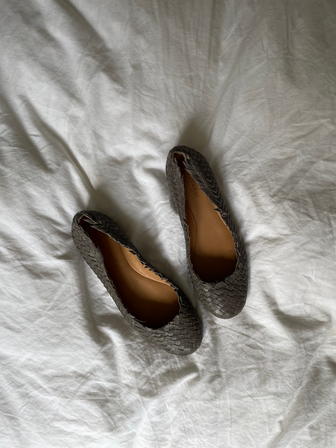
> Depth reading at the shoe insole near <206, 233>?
59.7 cm or so.
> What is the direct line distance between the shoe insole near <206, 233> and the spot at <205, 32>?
That's roughly 29.0 cm.
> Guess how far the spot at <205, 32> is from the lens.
Roughly 59.2 cm from the viewpoint.
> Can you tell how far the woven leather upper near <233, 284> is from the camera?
I'd estimate 56.0 cm.
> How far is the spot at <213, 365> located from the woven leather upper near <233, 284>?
Approximately 12.1 cm.
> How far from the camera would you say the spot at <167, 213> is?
It's 60.7 cm away.
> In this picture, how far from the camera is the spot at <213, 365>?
57.9 cm.
